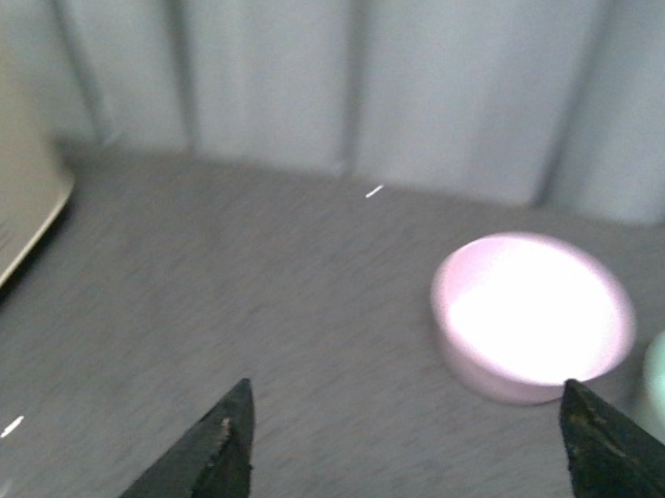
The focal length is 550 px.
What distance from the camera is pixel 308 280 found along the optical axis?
0.454 metres

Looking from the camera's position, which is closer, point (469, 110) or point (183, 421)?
point (183, 421)

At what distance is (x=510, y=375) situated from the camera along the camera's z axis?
0.337 m

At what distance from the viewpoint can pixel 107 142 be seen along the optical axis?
53.2 cm

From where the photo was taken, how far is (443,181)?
495mm

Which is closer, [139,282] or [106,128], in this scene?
[139,282]

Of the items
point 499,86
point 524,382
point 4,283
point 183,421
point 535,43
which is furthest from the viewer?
point 4,283

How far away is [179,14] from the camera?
426 mm

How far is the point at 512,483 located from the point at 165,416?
0.734ft

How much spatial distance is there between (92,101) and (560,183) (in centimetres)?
41.6

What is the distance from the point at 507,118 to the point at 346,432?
274mm

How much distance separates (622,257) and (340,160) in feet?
0.877

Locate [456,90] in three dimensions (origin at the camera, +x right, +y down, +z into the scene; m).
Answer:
(0.097, -0.123, 0.432)

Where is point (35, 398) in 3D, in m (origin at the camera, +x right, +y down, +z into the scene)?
(-0.199, 0.101, 0.371)

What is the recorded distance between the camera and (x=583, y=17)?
1.252 feet

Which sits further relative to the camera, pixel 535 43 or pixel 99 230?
pixel 99 230

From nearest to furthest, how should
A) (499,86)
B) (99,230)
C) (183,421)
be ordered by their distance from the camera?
(183,421), (499,86), (99,230)

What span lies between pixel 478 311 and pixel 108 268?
0.302 meters

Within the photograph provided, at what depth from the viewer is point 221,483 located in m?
0.080

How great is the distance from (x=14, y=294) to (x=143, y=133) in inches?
7.04

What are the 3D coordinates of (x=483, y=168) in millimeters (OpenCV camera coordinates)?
(131, -70, 478)

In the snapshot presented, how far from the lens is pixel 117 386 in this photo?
0.379 meters

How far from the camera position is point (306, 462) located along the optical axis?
0.336 meters
